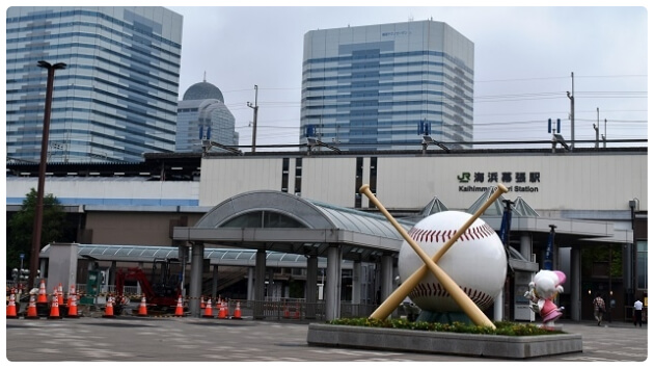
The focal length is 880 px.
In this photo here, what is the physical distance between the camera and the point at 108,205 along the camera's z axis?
78688 mm

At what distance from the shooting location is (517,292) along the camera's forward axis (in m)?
46.7

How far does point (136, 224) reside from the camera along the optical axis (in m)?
77.2

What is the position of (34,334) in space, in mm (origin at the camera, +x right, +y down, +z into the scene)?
(-7199, 3695, 21750)

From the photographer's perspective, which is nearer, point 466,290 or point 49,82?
point 466,290

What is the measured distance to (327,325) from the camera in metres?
20.5

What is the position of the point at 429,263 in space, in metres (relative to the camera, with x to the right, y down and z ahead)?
(2.39, 1.85, 20.59)

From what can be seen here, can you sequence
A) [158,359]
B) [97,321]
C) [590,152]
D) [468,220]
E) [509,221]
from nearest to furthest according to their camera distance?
[158,359], [468,220], [97,321], [509,221], [590,152]

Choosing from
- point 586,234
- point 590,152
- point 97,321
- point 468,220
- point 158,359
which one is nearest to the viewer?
point 158,359

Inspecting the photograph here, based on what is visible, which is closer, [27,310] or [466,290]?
[466,290]

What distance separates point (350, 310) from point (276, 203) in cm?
776

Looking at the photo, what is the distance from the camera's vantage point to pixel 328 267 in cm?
3584

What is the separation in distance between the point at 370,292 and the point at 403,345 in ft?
121

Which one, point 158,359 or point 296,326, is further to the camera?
point 296,326

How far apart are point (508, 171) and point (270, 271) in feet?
72.9

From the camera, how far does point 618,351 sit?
22.4m

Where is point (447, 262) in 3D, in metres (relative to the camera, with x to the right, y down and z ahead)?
(2.86, 1.85, 20.84)

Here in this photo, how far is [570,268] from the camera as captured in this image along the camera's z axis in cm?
6091

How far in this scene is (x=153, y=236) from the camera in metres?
76.6

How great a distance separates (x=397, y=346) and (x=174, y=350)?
487cm

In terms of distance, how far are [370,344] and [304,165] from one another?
53.6 metres

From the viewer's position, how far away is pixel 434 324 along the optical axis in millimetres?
19859

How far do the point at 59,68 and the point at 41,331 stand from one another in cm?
1056
